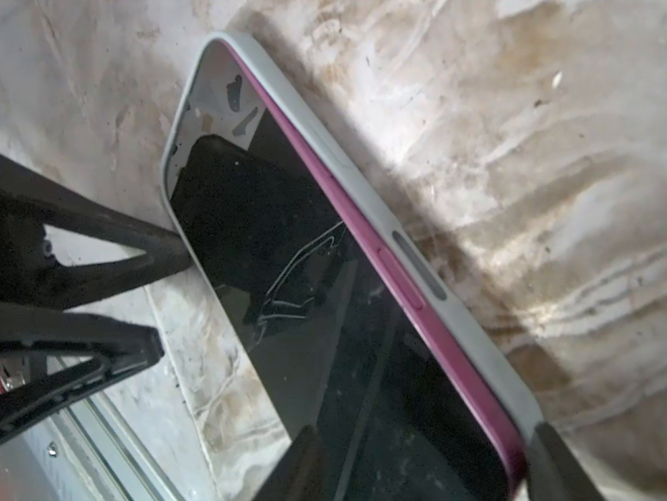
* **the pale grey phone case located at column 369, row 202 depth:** 12 cm
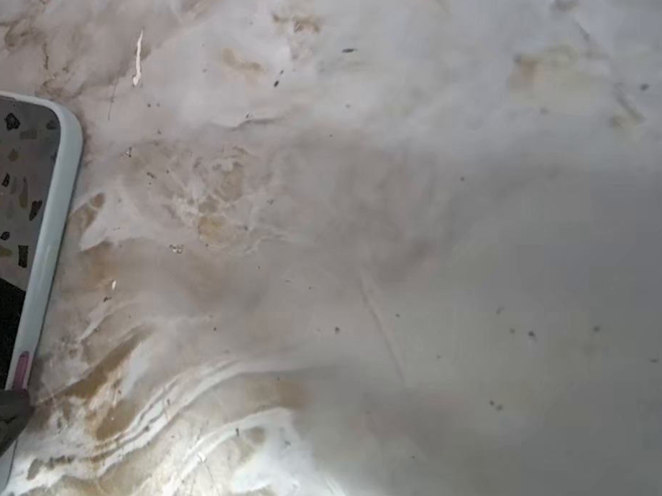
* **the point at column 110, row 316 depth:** 16 cm
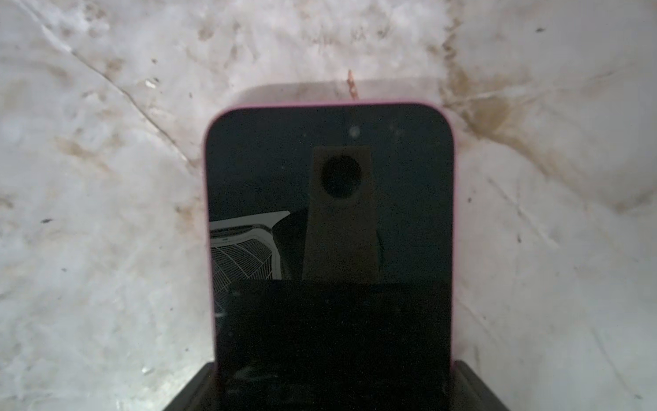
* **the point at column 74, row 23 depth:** 9 cm
